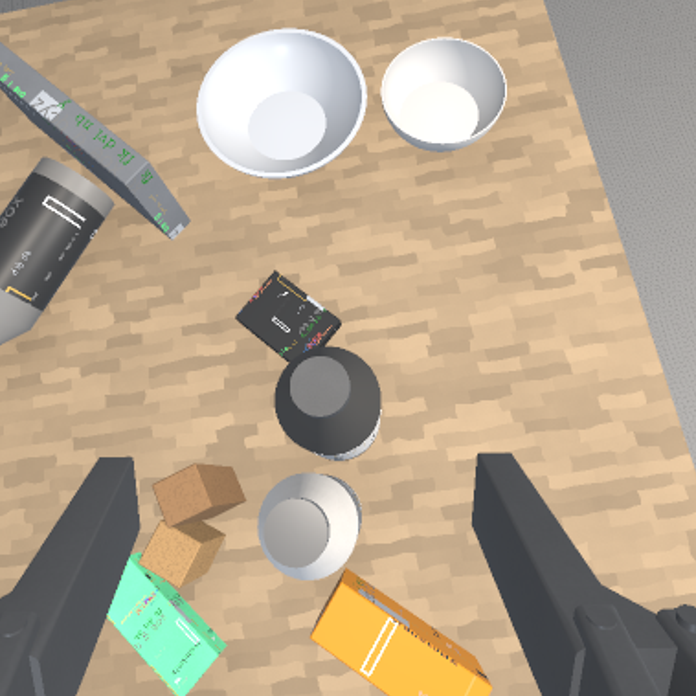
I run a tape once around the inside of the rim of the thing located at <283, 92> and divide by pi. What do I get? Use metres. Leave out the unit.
0.13

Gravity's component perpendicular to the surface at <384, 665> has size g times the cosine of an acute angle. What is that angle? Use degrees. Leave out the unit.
0

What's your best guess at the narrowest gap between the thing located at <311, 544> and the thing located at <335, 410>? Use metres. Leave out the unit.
0.01

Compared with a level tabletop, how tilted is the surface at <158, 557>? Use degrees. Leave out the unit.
0

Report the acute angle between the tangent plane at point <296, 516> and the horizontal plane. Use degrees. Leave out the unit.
0

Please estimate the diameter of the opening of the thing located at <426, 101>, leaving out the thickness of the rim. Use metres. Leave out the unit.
0.10

